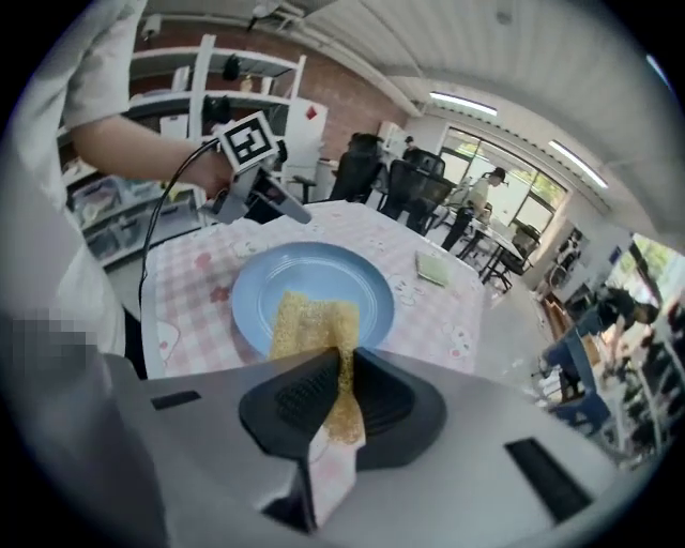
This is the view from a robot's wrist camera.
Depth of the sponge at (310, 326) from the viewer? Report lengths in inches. 4.5 in
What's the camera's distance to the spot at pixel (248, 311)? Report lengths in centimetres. 19.3 cm
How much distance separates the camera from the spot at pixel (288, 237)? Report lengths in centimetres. 38.7 cm
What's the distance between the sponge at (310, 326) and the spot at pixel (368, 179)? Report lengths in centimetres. 133.6 cm
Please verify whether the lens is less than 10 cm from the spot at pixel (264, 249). No
